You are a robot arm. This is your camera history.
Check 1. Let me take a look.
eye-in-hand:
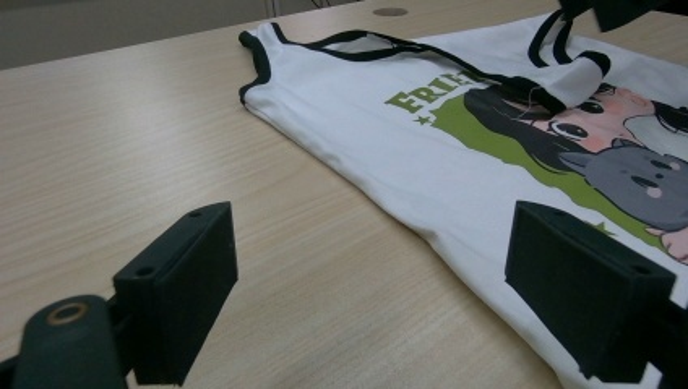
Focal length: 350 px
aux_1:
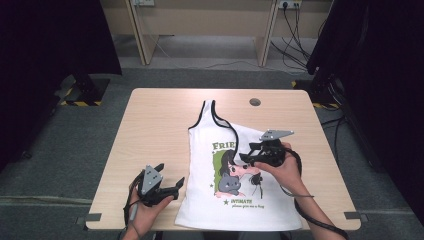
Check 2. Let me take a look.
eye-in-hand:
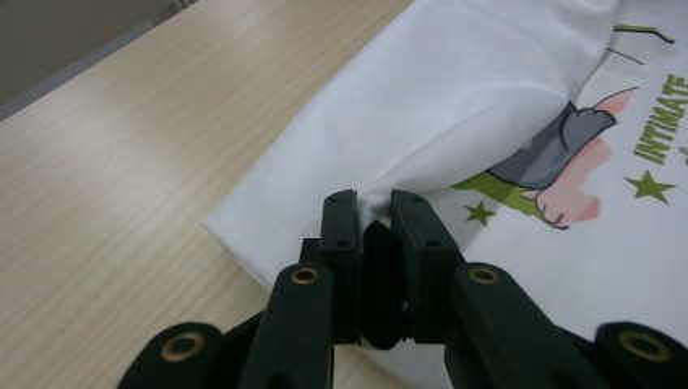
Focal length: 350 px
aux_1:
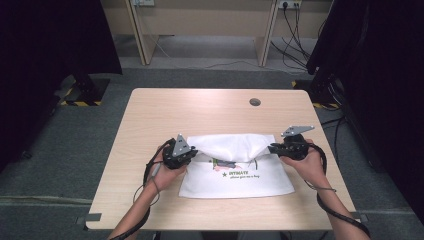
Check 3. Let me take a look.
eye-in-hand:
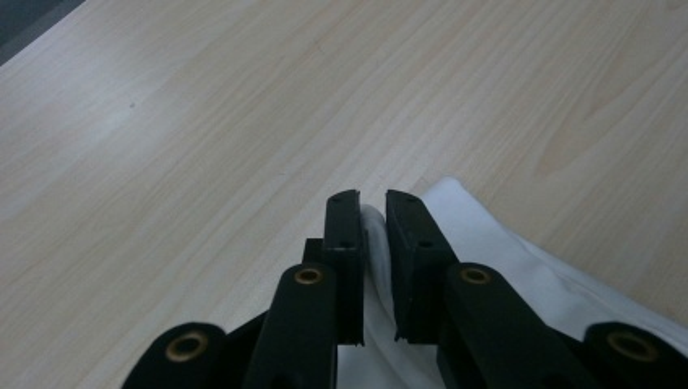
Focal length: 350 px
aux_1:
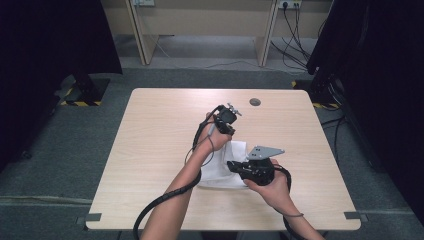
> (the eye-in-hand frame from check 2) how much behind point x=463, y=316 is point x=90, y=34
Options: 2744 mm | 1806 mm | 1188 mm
1188 mm
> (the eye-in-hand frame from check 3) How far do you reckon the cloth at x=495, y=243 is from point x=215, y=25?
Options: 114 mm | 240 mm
240 mm
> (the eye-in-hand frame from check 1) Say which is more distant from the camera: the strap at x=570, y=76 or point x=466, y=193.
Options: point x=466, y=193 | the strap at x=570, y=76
the strap at x=570, y=76
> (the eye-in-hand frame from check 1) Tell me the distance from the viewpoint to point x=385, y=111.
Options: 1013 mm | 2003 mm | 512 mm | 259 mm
259 mm
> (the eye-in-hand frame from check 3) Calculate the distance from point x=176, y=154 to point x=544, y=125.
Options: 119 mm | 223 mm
223 mm
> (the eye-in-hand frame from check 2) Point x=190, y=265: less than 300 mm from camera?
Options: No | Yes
Yes
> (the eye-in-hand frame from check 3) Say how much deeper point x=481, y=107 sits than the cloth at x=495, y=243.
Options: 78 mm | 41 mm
41 mm
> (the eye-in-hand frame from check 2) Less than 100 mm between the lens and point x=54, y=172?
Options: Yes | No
No
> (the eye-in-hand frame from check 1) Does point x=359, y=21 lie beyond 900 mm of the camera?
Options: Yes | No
No
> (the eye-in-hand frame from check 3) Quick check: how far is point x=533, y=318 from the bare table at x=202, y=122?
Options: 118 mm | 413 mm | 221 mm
221 mm
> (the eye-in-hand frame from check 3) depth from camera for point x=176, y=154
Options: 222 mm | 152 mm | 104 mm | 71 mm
222 mm
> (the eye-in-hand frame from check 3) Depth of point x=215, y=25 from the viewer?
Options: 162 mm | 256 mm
256 mm
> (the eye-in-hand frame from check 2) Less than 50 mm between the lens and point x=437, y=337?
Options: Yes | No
No
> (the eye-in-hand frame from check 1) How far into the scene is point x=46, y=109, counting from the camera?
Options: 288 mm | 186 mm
288 mm
